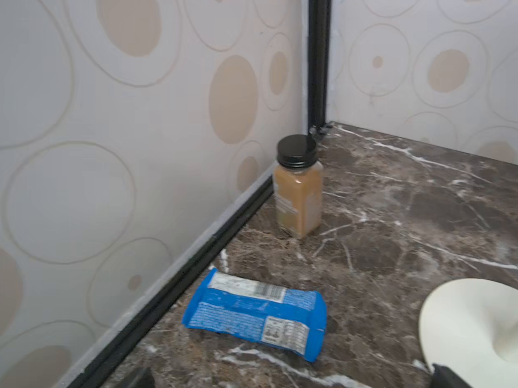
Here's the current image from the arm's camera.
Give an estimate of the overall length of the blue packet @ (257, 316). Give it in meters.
Around 0.134 meters long.
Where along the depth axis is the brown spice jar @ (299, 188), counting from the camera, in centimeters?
The camera is 28.4 centimeters from the brown spice jar @ (299, 188).
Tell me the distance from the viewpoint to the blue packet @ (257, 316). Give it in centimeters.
25.8 centimeters or so.
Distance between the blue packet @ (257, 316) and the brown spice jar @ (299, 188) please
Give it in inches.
That's roughly 4.9 inches.
